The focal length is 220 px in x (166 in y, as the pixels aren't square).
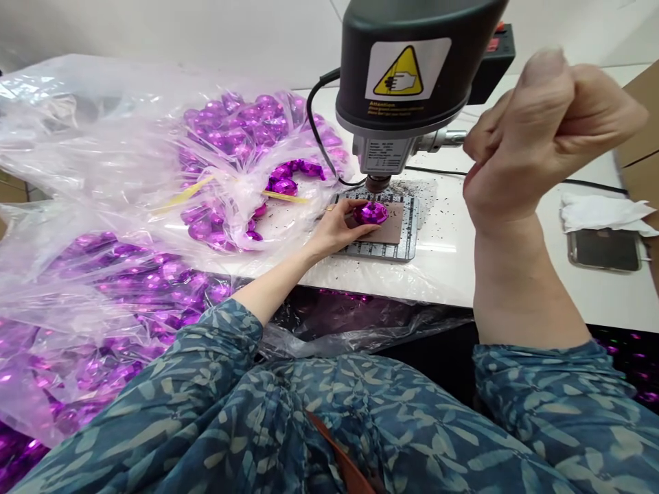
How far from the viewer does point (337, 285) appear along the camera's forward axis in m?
0.40

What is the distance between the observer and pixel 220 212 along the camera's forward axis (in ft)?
1.27

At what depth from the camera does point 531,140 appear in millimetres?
122

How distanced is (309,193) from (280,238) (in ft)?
0.55

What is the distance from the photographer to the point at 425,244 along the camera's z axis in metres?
0.42

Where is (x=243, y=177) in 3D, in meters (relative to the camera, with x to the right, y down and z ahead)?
(-0.167, -0.177, 0.403)

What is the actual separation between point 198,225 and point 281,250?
0.19m

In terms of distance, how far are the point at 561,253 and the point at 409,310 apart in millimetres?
292

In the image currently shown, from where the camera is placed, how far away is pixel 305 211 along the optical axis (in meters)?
0.41

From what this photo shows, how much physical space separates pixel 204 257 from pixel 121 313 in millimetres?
175

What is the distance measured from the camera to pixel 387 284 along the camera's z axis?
0.39 meters

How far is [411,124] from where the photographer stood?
0.15m

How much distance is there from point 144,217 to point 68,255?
0.22m

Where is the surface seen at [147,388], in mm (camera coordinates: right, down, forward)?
(-162, 167, 176)

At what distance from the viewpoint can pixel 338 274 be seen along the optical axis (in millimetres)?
406

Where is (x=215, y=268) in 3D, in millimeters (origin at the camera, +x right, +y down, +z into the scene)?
(-236, 61, 427)

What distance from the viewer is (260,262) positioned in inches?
16.12
